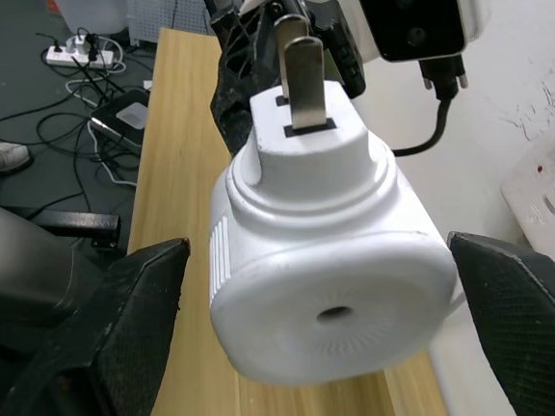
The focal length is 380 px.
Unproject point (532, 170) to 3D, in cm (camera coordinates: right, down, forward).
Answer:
(18.0, -2.6, 25.8)

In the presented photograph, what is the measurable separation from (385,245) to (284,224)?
0.068 feet

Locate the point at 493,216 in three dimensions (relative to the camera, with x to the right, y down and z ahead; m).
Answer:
(0.188, 0.007, 0.320)

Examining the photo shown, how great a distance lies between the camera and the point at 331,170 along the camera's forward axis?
0.075 m

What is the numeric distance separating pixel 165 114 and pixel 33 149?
941 mm

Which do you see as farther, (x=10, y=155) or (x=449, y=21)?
(x=10, y=155)

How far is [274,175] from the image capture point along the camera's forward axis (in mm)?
76

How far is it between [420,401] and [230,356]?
0.314 m

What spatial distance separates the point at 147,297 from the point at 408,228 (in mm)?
55

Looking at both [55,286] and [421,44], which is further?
[55,286]

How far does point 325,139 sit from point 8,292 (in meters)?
0.410

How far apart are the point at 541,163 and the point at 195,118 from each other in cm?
36.8

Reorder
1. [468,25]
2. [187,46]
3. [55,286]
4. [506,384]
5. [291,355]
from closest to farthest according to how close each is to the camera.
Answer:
1. [506,384]
2. [291,355]
3. [468,25]
4. [55,286]
5. [187,46]

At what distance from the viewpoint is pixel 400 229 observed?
0.078m

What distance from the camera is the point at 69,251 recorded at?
43.2 centimetres

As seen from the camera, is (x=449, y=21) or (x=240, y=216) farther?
(x=449, y=21)

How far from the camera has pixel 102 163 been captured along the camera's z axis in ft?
3.909

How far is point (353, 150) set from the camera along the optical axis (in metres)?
0.074

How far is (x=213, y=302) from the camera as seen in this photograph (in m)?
0.081

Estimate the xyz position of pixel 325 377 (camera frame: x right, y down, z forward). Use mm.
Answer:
(13, 47, 103)

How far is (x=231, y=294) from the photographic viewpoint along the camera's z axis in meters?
0.077

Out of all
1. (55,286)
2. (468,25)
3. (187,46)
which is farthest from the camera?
(187,46)

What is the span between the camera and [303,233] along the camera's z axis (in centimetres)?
7.6
